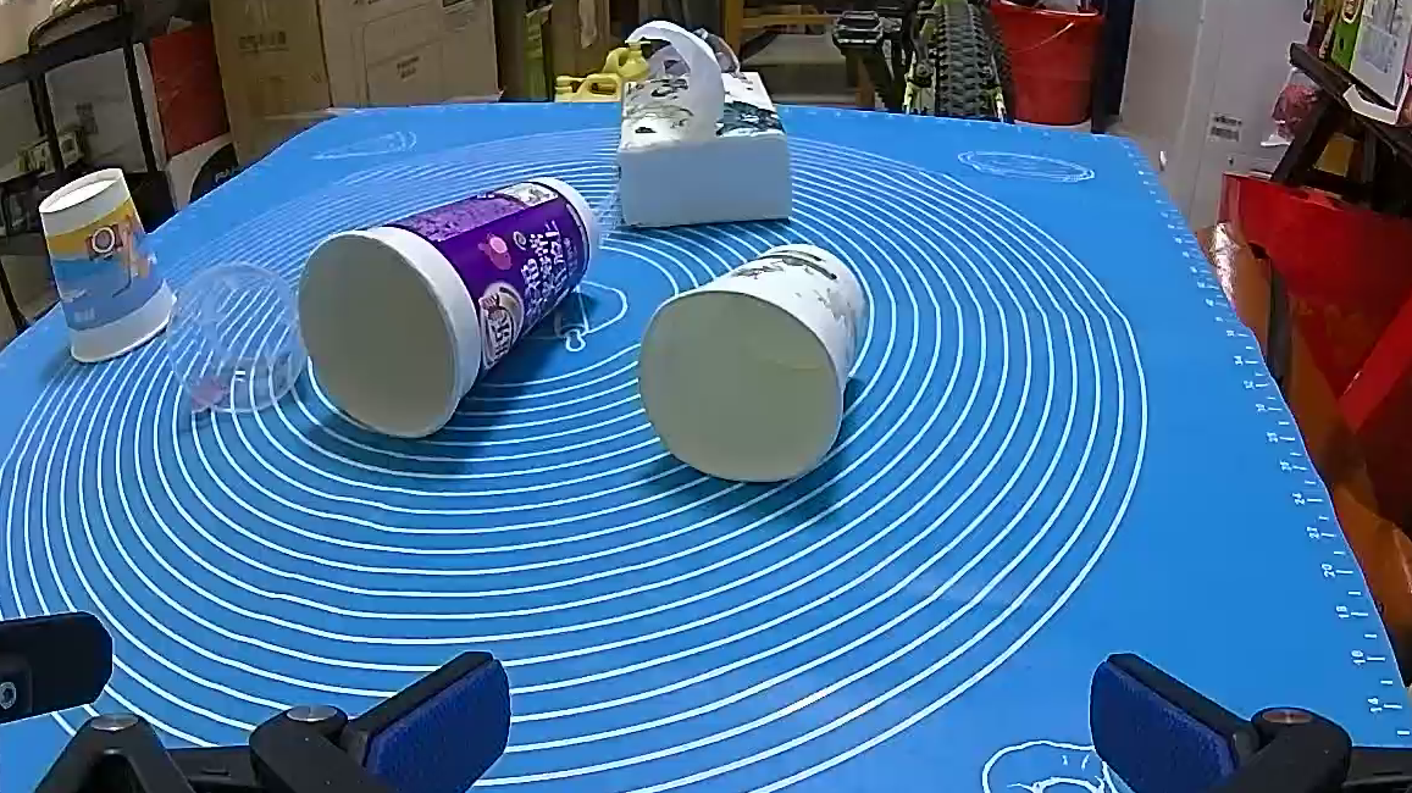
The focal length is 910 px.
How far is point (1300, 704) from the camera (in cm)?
23.3
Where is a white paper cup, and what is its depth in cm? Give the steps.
Position in the image: (745, 362)
Edge pixels: (647, 330), (846, 382)
Size in pixels = sqrt((846 - 647)**2 + (382 - 330)**2) = 206 px
Real size ~ 6.6 cm
Distance from the camera = focal length * real size / size in pixels = 910 * 6.6 / 206 = 29.2 cm
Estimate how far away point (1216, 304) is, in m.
0.435
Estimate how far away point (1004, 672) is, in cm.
24.7
